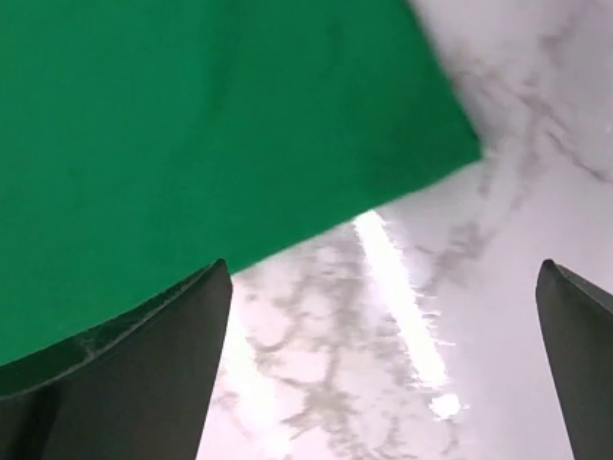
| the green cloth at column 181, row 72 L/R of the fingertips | left |
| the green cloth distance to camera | 21.9 centimetres |
